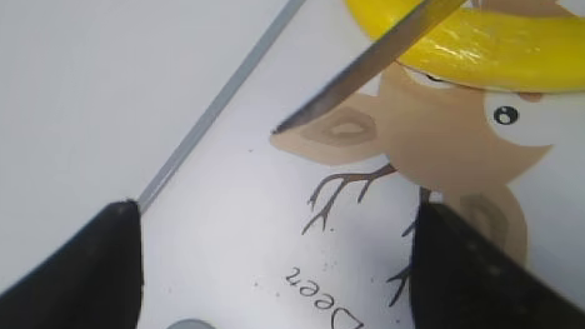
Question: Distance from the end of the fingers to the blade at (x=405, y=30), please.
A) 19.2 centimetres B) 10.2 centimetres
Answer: A

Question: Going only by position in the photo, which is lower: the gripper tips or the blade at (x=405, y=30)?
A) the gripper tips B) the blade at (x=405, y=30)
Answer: A

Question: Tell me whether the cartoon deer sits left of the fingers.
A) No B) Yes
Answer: A

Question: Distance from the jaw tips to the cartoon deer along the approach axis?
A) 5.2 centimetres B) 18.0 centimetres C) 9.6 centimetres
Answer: B

